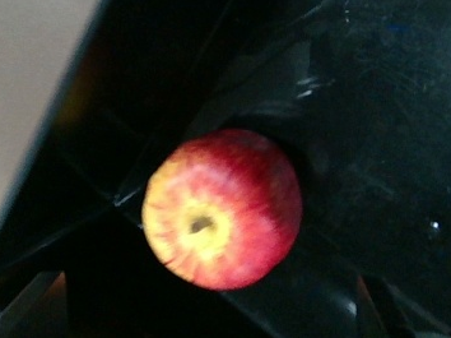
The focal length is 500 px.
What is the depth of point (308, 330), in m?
0.280
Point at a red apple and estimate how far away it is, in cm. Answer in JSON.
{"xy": [222, 208], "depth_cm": 20.8}
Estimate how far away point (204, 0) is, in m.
0.231
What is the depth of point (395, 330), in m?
0.118
